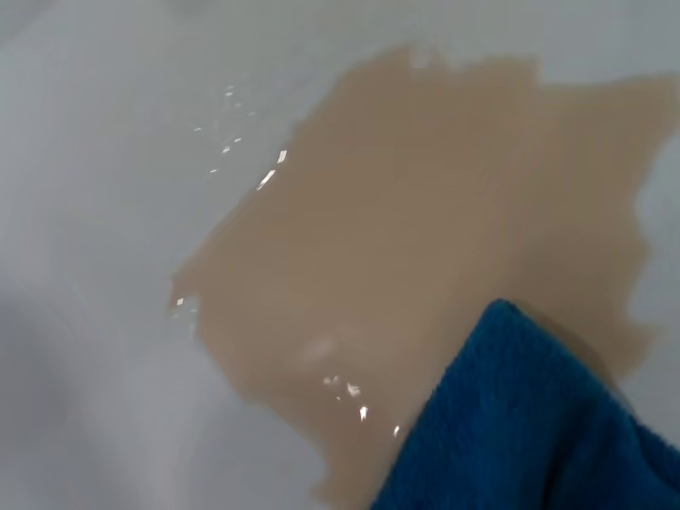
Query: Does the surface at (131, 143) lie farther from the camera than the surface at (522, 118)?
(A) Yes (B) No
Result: (A) Yes
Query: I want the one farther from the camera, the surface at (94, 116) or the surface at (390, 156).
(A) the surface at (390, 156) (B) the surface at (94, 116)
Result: (B) the surface at (94, 116)
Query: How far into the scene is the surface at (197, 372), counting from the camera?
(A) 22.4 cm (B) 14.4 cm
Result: (A) 22.4 cm
